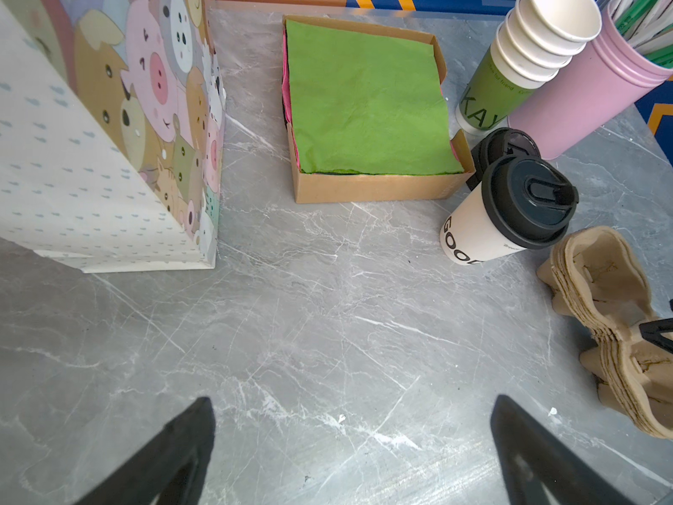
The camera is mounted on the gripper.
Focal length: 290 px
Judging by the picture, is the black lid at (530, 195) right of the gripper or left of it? right
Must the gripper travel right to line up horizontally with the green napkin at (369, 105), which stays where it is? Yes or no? yes
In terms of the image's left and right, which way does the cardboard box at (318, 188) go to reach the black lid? right
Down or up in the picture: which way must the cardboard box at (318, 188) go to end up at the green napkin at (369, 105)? up
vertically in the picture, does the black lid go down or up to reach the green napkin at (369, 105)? up
